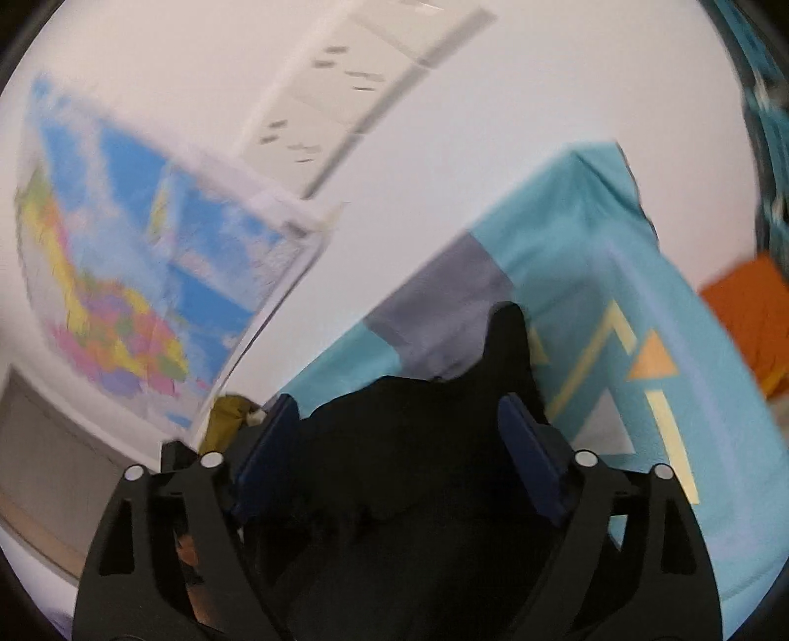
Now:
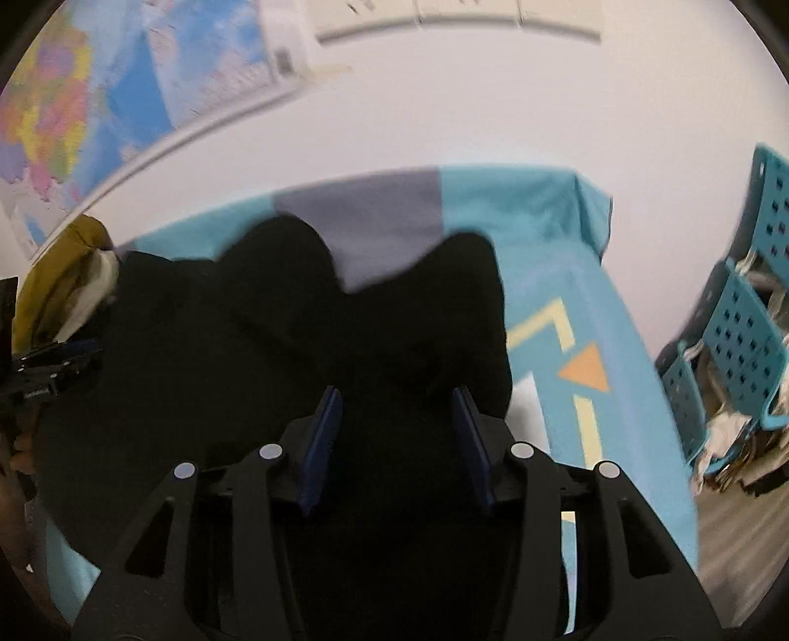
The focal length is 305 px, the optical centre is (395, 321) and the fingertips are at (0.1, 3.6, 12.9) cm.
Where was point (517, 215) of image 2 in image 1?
[554, 222]
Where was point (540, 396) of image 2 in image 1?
[618, 406]
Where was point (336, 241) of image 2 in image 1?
[432, 327]
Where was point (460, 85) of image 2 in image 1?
[433, 154]
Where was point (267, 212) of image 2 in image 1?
[366, 333]
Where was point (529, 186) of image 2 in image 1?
[546, 190]
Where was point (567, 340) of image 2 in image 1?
[629, 340]
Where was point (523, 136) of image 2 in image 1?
[511, 153]
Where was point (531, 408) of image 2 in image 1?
[614, 419]
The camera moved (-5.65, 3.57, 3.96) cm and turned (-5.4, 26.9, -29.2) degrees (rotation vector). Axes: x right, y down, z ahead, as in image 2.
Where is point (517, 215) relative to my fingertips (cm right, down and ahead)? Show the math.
In image 1: (554, 222)
Lens distortion: too large to triangulate
Depth ≈ 26.8 cm
Right of the camera ≈ 11.9 cm
Down from the camera ≈ -10.4 cm
From the fingertips = (right, down, depth) - fingertips = (11.9, -10.4, 26.8) - (0.1, 3.6, 12.9) = (11.8, -14.0, 13.9) cm
If I closed now, would that point be between the fingertips? no
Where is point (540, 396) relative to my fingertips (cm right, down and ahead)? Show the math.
In image 1: (618, 406)
Lens distortion: too large to triangulate
Depth ≈ 14.5 cm
Right of the camera ≈ 7.6 cm
Down from the camera ≈ 3.9 cm
From the fingertips = (right, down, depth) - fingertips = (7.6, 3.9, 14.5) - (0.1, 3.6, 12.9) = (7.5, 0.3, 1.6) cm
If I closed now, would that point be between the fingertips? no
